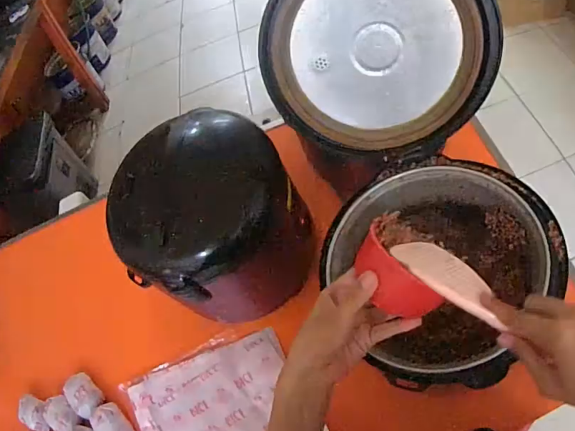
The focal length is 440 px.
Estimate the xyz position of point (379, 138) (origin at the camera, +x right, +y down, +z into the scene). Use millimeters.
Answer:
(108, -90, 503)

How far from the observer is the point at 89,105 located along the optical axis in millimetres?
2266

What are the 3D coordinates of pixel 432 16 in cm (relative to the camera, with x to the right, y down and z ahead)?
(14.9, -21.4, 42.0)

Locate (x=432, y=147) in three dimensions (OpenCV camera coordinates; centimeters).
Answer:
(17.1, -8.0, 49.6)

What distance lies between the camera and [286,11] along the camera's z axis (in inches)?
16.68

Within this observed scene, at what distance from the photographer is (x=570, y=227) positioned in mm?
1336

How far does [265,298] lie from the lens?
0.609 meters

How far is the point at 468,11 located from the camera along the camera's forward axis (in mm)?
403

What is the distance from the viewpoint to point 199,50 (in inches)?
100.44

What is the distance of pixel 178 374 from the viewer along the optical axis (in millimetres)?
675

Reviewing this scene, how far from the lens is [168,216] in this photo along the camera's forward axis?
55.5cm

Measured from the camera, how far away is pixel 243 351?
0.673 metres

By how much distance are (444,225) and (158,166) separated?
388 mm
